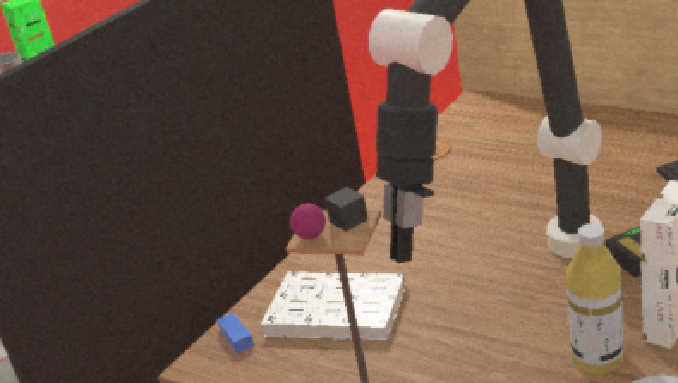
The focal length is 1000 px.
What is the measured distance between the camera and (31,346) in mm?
1608

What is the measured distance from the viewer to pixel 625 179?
162.7 centimetres

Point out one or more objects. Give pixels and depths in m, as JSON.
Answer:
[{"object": "bottle", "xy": [594, 304], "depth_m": 1.189}, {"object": "box", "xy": [670, 263], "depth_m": 1.192}]

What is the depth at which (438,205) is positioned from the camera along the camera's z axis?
1658 millimetres

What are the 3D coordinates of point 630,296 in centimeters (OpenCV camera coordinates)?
(40.5, 14.5, 136.3)

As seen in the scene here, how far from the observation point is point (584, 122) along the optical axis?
137.2 centimetres

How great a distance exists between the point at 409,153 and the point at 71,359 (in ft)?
2.780

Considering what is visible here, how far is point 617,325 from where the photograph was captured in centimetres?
121.3

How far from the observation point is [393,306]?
55.75 inches

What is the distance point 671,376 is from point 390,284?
43.0 centimetres

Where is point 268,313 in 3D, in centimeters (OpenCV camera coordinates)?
(-10.0, 17.4, 143.7)

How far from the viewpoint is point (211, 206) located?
6.276ft

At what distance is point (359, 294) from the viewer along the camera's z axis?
1.438 metres
